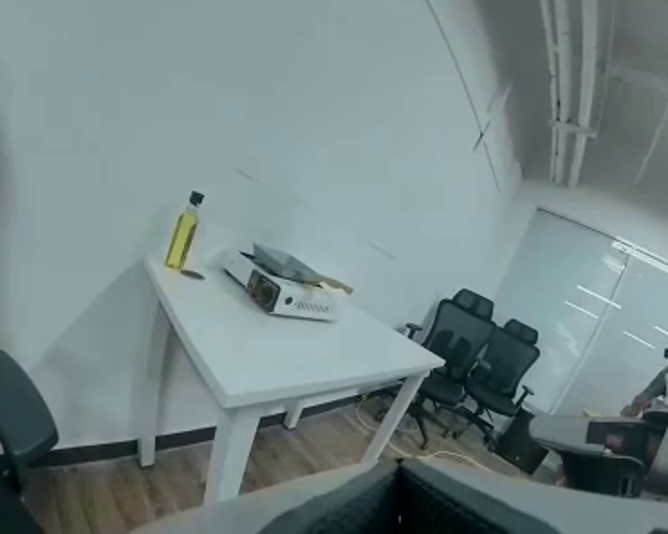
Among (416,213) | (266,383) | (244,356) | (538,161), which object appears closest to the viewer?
(266,383)

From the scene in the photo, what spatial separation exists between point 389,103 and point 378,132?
5.40 inches

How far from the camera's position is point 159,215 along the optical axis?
747mm

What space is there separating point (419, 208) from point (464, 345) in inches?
45.98

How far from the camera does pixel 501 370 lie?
6.929ft

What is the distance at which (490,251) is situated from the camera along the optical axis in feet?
8.807

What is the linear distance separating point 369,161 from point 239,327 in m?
0.926

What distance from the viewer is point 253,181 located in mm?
898

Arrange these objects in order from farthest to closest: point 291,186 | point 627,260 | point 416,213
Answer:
point 627,260, point 416,213, point 291,186

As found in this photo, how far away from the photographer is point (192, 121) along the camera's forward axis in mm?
716

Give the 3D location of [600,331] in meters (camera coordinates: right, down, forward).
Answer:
(2.497, 0.492, 1.791)

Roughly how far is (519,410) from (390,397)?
1.193 meters

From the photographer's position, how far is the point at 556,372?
1.956 m

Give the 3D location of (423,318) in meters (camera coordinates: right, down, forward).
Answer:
(0.729, 0.412, 2.133)

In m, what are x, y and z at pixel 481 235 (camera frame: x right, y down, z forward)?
(1.353, -0.343, 2.357)

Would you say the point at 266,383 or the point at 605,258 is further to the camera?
the point at 605,258

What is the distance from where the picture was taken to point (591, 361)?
1.768 m

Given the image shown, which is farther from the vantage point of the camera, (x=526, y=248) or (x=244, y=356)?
(x=526, y=248)

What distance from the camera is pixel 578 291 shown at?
2.030m

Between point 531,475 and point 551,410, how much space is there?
0.695m

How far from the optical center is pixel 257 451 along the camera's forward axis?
112.8 centimetres

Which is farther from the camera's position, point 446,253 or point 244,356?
point 446,253

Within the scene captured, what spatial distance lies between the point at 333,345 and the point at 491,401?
1.991 m
